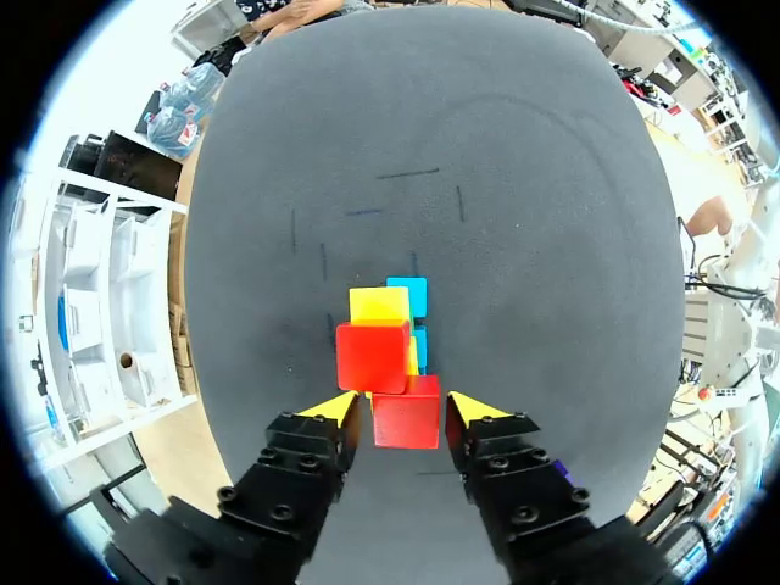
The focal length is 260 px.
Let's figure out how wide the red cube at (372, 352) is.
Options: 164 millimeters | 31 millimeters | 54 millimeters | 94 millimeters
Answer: 31 millimeters
